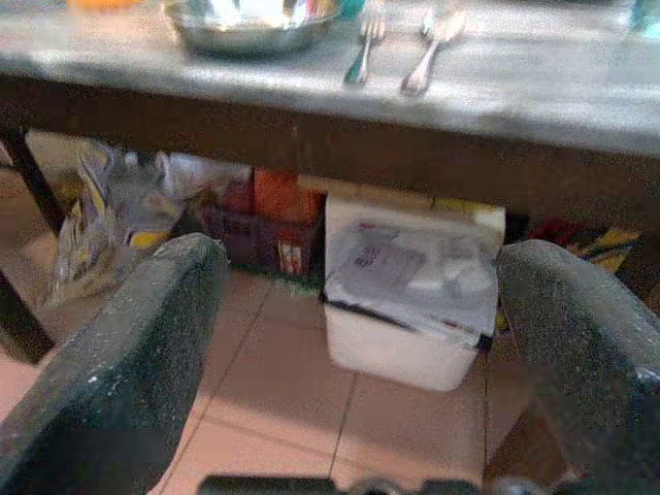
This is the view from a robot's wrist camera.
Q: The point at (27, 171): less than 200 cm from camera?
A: Yes
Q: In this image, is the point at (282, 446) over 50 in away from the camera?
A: No
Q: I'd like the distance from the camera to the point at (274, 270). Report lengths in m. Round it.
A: 1.14
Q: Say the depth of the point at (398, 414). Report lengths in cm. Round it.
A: 89
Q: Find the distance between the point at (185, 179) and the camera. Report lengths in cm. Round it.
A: 105
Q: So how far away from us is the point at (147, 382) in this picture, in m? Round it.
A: 0.06
